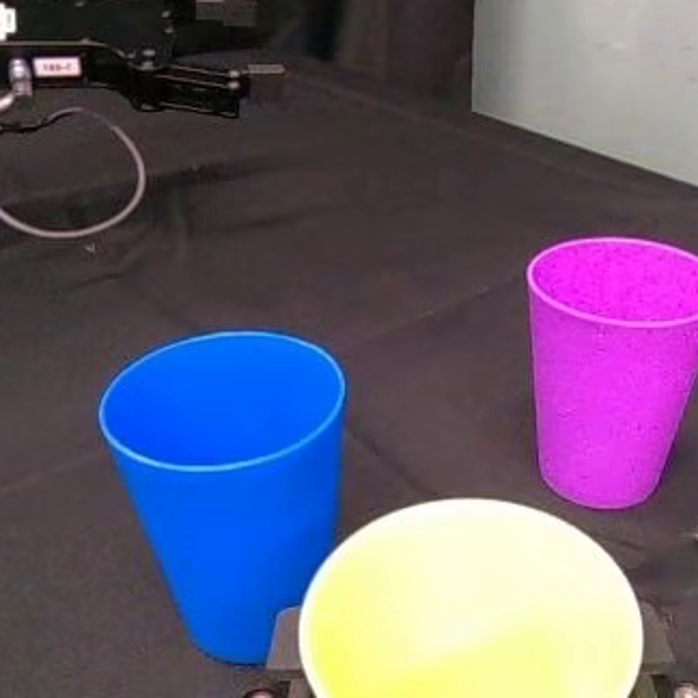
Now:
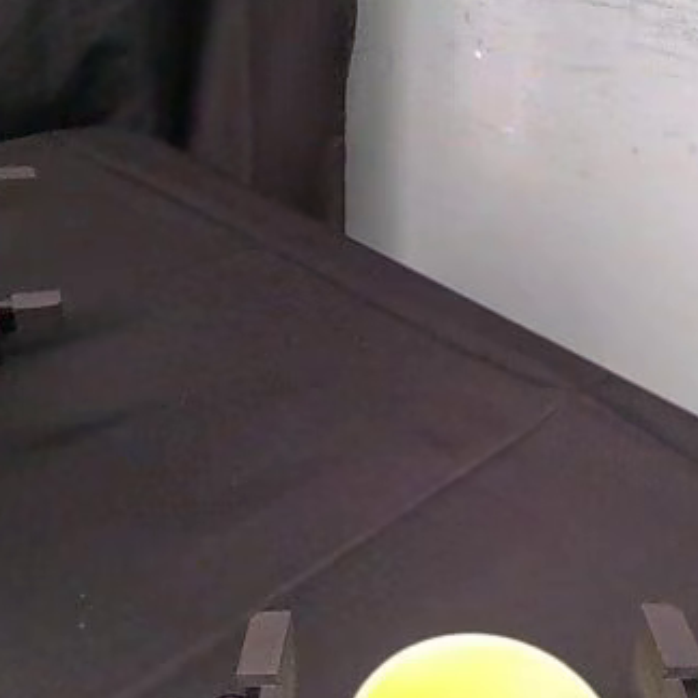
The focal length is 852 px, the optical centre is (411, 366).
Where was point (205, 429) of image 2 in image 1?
[376, 220]
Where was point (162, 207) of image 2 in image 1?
[320, 96]
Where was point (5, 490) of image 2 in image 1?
[223, 249]
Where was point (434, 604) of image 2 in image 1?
hidden
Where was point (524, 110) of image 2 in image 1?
[637, 26]
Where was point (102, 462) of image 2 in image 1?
[296, 236]
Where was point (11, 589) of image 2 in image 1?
[239, 298]
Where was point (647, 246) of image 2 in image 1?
out of view
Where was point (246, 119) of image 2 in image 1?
[382, 47]
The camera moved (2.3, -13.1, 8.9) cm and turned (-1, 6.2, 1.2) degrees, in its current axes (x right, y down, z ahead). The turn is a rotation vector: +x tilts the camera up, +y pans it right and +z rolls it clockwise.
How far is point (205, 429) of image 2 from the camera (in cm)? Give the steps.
Same point in image 1: (376, 220)
Lens distortion: small
Without the rotation = (376, 220) rotated by (1, -6.2, -1.2) degrees = (279, 205)
Parallax in y = 205 - 429 = -224 px
Pixels from centre = 205 - 366 = -161 px
Depth = (focal length * move down - pixels from centre * move ahead) / parallax = (852 * (-13.1) - (-161) * 8.9) / (-224) = (-11161.2 - (-1432.9)) / (-224) = -9728.3 / (-224) = 43.4 cm
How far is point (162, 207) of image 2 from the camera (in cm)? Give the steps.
Same point in image 1: (320, 96)
Lens distortion: small
Without the rotation = (320, 96) rotated by (1, -6.2, -1.2) degrees = (219, 77)
Parallax in y = 77 - 207 = -130 px
Pixels from centre = 77 - 366 = -289 px
Depth = (focal length * move down - pixels from centre * move ahead) / parallax = (852 * (-13.1) - (-289) * 8.9) / (-130) = (-11161.2 - (-2572.1)) / (-130) = -8589.1 / (-130) = 66.1 cm
